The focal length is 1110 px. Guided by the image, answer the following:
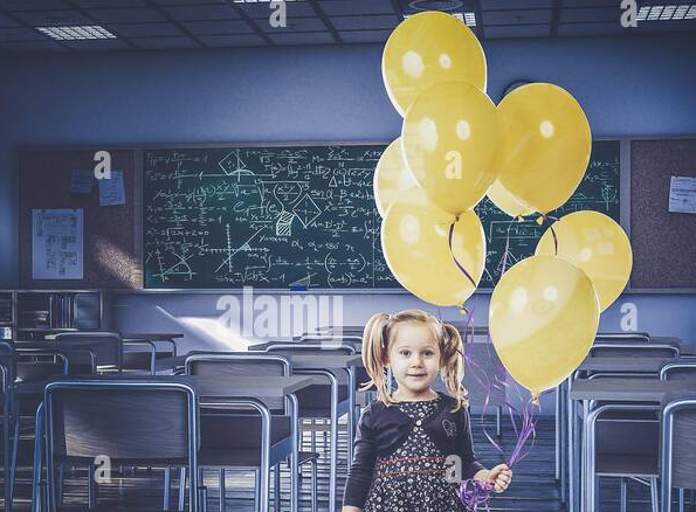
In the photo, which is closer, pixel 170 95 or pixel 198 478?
pixel 198 478

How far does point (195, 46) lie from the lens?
947 cm

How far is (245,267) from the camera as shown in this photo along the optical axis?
947 cm

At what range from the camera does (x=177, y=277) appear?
952cm

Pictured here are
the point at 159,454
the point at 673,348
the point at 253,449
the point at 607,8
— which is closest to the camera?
the point at 159,454

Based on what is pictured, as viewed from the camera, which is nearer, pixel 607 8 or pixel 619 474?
pixel 619 474

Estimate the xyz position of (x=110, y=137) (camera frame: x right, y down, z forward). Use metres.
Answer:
(-2.07, -1.02, 9.65)

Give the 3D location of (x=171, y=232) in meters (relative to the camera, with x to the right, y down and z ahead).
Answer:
(-1.53, -0.20, 9.53)

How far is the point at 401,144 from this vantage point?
3.93 m

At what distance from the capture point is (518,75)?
9309 mm

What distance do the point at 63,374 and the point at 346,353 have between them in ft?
4.19

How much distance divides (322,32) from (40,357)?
4.61m

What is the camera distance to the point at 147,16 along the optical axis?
8535 millimetres

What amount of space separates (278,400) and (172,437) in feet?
1.23

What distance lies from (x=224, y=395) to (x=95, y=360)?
2.75m

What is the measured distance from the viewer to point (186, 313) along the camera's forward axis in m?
9.54

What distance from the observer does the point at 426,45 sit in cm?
413

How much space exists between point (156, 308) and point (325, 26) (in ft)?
9.17

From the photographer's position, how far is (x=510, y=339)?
355cm

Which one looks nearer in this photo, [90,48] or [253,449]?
[253,449]

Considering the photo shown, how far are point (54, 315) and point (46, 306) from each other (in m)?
0.10

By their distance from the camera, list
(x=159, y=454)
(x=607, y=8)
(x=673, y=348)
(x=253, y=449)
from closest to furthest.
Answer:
(x=159, y=454)
(x=253, y=449)
(x=673, y=348)
(x=607, y=8)

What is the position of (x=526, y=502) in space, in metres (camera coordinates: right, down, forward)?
(0.84, 1.16, 5.16)
